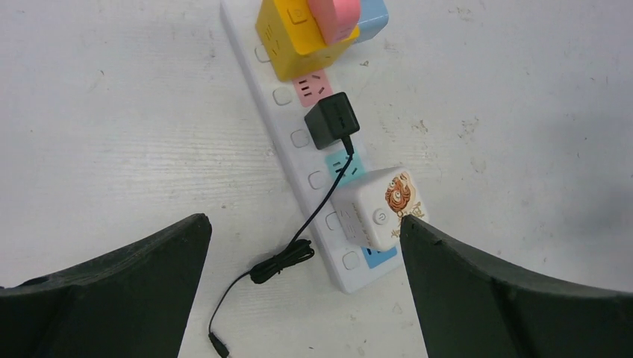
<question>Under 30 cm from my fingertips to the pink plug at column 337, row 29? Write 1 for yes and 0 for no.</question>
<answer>1</answer>
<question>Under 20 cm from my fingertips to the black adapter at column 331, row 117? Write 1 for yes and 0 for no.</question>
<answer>1</answer>
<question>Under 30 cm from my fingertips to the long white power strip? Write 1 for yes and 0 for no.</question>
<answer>1</answer>
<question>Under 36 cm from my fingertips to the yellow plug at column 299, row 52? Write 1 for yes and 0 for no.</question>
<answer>1</answer>
